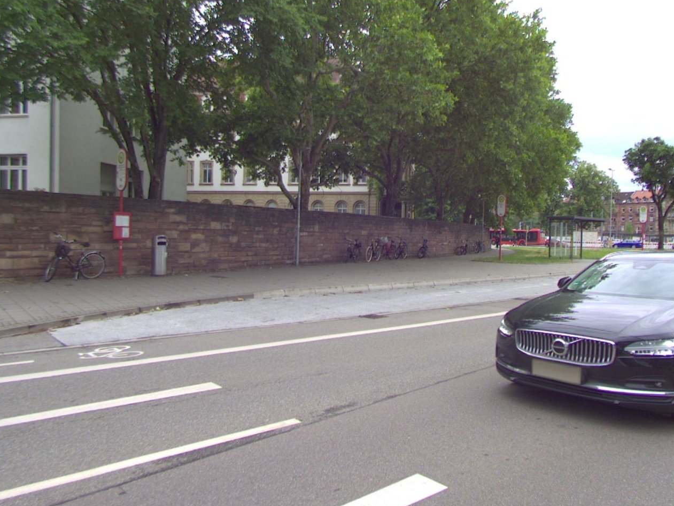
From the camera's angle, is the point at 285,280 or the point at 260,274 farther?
the point at 260,274

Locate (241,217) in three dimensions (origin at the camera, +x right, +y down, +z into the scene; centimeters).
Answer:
(-343, -121, 1907)

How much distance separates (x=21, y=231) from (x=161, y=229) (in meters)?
3.97

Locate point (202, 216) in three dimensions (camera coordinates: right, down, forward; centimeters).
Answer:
(-451, -117, 1775)

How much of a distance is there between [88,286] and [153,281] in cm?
192

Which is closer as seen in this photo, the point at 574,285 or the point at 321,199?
the point at 574,285

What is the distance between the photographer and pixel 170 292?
1260cm

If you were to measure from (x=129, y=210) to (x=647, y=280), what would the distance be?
13.4 meters

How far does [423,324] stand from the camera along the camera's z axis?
10161mm

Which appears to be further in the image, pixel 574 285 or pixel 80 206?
pixel 80 206

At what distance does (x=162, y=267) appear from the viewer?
15.6 metres

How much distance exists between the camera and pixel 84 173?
23.1 meters

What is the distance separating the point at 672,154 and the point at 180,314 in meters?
54.0

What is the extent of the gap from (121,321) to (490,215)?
1914 inches

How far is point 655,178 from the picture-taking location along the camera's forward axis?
51207mm

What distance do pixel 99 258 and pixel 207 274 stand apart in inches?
122

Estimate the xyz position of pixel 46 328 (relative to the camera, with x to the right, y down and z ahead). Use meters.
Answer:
(-4.82, 1.19, 8.85)

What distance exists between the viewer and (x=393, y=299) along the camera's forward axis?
1395cm

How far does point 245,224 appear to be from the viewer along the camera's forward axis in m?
19.3

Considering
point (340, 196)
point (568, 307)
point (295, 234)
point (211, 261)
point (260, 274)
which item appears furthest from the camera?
point (340, 196)

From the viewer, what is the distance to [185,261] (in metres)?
17.3

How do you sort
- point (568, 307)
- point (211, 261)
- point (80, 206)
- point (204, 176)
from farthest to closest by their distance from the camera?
point (204, 176) → point (211, 261) → point (80, 206) → point (568, 307)

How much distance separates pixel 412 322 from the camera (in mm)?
10363
